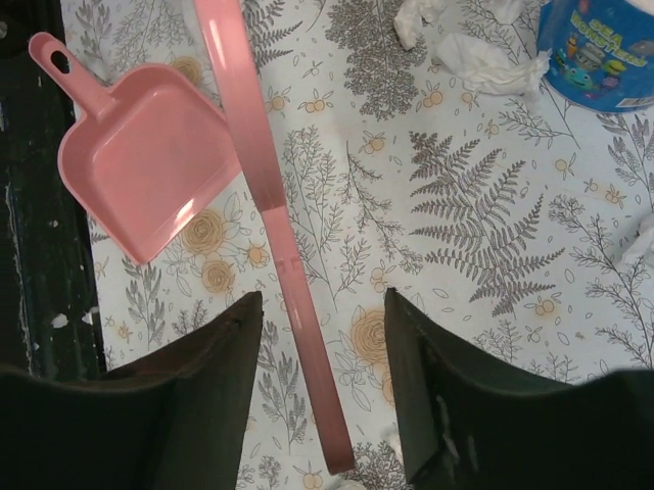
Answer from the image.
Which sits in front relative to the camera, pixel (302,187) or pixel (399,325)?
The nearer to the camera, of pixel (302,187) and pixel (399,325), is pixel (399,325).

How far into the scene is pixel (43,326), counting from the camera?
The camera is separated from pixel (43,326) by 36.1cm.

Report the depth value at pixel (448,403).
The camera sees pixel (448,403) at a depth of 6.8cm.

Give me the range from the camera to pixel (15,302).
The distance between the lens and pixel (15,302) is 36.5cm.

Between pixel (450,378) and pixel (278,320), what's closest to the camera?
Of the two, pixel (450,378) and pixel (278,320), the one nearest the camera is pixel (450,378).

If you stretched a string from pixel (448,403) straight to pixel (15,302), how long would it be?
A straight line from pixel (448,403) to pixel (15,302) would be 42.8cm long.

